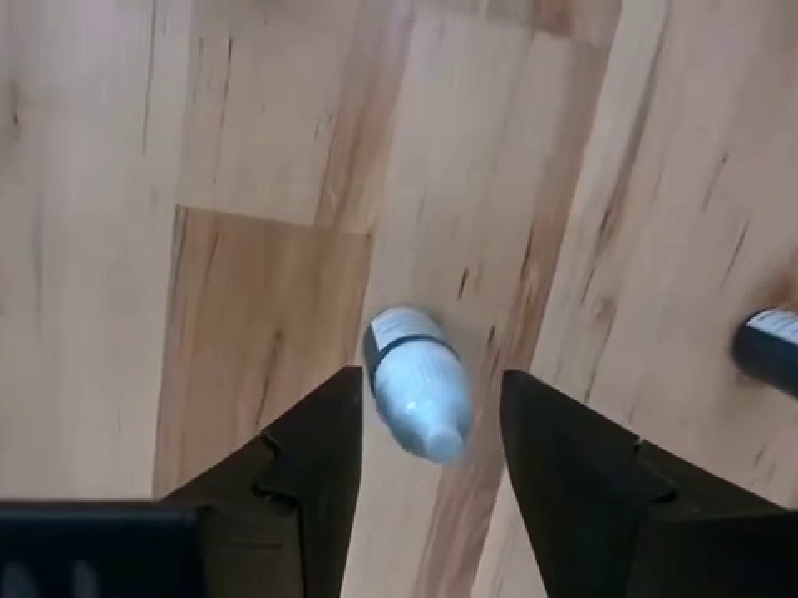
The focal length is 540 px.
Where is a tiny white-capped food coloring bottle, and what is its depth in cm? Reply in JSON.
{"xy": [414, 382], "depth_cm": 9.5}
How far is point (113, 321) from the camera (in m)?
0.120
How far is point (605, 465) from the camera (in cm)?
6.7
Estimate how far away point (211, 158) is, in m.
0.113
